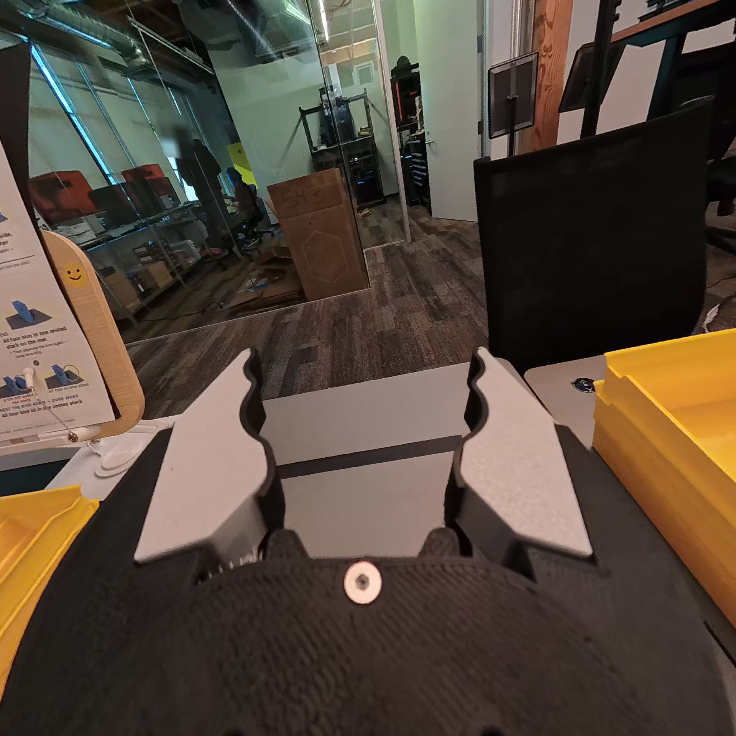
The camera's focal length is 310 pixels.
Q: closest to cam between the spot at (72, 555) and the spot at (540, 391)?
(1) the spot at (540, 391) (2) the spot at (72, 555)
A: 2
Q: How far does the camera sit from the spot at (119, 449)?
(1) 527 mm (2) 1078 mm
A: 1
Q: Estimate the depth separation of the spot at (245, 250) relative to the spot at (335, 411).
(1) 4317 mm (2) 2317 mm (3) 1244 mm (4) 668 mm
A: 1
Q: When you look at this picture and think about how far things are from the camera, which would you say is nearer, the spot at (95, 287) or the spot at (672, 274)?
(1) the spot at (672, 274) (2) the spot at (95, 287)
A: 2
Q: Length of the straight line joining the spot at (672, 274) and the spot at (119, 449)?
(1) 1708 mm (2) 1100 mm (3) 708 mm
A: 2
